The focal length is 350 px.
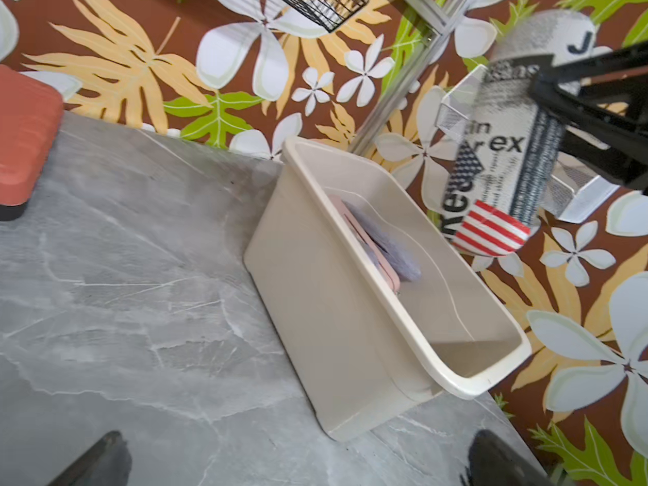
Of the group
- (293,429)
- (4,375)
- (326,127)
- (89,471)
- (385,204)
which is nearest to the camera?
(89,471)

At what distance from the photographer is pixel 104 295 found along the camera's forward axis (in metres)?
0.333

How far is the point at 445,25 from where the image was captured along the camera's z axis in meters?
0.769

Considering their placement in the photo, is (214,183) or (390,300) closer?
(390,300)

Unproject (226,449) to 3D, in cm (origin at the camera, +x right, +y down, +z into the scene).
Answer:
(-9.1, 17.8, 30.6)

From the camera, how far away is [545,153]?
0.238 m

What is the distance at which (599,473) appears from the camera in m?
0.586

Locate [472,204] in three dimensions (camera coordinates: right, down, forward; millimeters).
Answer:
(104, -25, 255)

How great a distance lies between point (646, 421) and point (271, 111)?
799 mm

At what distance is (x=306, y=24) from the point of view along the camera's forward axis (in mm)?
633

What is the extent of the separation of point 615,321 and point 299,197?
0.550 meters

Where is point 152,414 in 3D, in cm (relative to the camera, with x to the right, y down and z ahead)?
(-15.1, 14.1, 28.9)

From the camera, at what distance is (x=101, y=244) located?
371 mm

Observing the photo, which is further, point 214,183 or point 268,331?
point 214,183

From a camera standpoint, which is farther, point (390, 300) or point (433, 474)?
point (433, 474)

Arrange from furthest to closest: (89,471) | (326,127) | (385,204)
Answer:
(326,127) > (385,204) > (89,471)

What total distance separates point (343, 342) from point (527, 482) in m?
0.275

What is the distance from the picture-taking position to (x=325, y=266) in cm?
35.8

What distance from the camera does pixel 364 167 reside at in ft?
1.758

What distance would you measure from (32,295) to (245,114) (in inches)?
19.84

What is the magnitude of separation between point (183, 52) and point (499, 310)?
1.907 ft

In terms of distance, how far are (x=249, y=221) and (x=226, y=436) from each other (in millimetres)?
326

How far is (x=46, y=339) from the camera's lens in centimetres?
27.5
